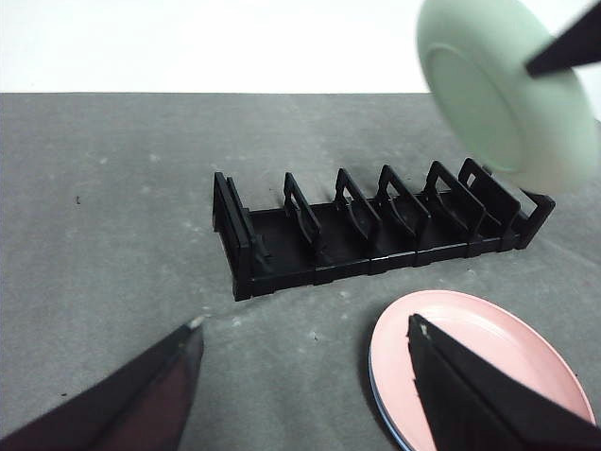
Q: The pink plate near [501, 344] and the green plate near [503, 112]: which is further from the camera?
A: pink plate
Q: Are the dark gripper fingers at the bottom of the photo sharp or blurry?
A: Blurry
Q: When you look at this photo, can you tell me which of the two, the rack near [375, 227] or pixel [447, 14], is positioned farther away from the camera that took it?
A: rack near [375, 227]
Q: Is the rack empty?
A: Yes, it is empty
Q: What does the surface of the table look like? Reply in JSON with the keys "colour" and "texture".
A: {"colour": "grey", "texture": "mottled"}
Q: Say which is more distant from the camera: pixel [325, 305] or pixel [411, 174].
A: pixel [411, 174]
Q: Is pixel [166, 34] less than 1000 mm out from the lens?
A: Yes
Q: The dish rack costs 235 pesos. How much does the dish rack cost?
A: 235 pesos
